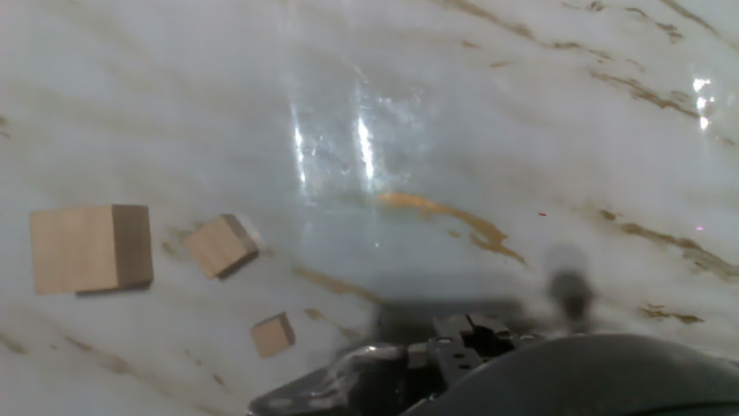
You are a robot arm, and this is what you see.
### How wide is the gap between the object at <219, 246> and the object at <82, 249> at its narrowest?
Roughly 0.030 m.

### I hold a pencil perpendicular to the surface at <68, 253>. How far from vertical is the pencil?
Roughly 2 degrees.

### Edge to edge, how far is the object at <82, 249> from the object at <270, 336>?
Roughly 0.071 m.

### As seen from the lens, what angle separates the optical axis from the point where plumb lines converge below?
Roughly 2 degrees.

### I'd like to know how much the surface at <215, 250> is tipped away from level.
Roughly 3 degrees.

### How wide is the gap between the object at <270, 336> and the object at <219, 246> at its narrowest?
Roughly 0.040 m.

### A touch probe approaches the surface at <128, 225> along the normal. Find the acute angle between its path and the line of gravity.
Roughly 88 degrees.

